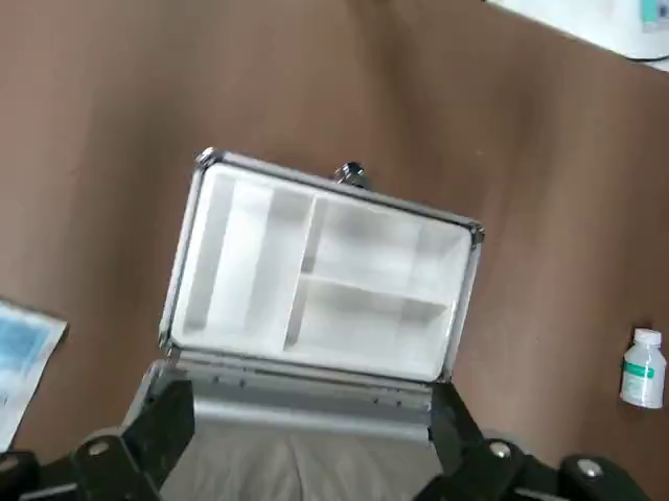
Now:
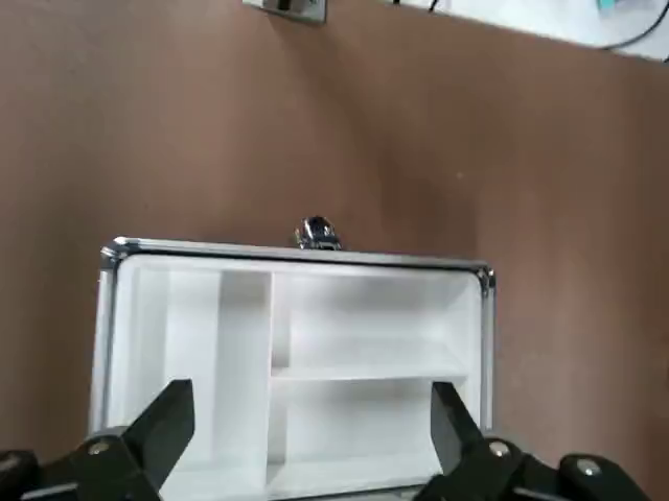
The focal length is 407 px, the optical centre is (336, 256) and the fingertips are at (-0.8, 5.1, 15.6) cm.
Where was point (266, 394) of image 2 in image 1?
[294, 285]
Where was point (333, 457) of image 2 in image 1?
[334, 345]
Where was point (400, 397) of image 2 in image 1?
[393, 313]
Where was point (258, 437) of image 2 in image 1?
[283, 316]
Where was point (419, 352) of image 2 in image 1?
[414, 282]
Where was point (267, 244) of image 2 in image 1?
[312, 174]
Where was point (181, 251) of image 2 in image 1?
[252, 167]
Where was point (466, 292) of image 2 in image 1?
[459, 243]
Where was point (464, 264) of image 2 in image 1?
[462, 220]
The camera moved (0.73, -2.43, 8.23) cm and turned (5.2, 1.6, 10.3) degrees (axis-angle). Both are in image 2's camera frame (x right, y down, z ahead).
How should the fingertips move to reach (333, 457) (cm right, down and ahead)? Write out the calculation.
In image 1: (334, 345)
Lens distortion: small
Without the rotation = (334, 345) rotated by (-5.2, -1.6, -10.3) degrees = (342, 384)
Shift in y = 384 − 457 = -73 px
Pixels from centre = 384 − 256 = 128 px
Depth = (focal length × move down − pixels from centre × move ahead) ÷ shift = (407 × (-2.43) − 128 × 8.23) ÷ (-73) = (-989.01 − 1053.44) ÷ (-73) = -2042.45 ÷ (-73) = 28.0 cm
Right of the camera ≈ -0.2 cm
Down from the camera ≈ 14.1 cm
Offset = (right, down, depth) − fingertips = (-0.2, 14.1, 28.0) − (-0.8, 5.1, 15.6) = (0.6, 9.0, 12.4) cm
Is that point where the fingertips would close? no
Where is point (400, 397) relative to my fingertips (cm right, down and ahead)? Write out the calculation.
In image 1: (393, 313)
Lens distortion: small
Without the rotation = (393, 313) rotated by (-5.2, -1.6, -10.3) degrees = (395, 340)
Shift in y = 340 − 397 = -57 px
Pixels from centre = 340 − 256 = 84 px
Depth = (focal length × move down − pixels from centre × move ahead) ÷ shift = (407 × (-2.43) − 84 × 8.23) ÷ (-57) = (-989.01 − 691.32) ÷ (-57) = -1680.33 ÷ (-57) = 29.5 cm
Right of the camera = (x − centre x) × depth ÷ focal length = (400 − 336) × 29.5 ÷ 407 = 4.6 cm
Down from the camera = (y − centre y) × depth ÷ focal length = (397 − 256) × 29.5 ÷ 407 = 10.2 cm
Offset = (right, down, depth) − fingertips = (4.6, 10.2, 29.5) − (-0.8, 5.1, 15.6) = (5.4, 5.1, 13.9) cm
Is that point where the fingertips would close? no
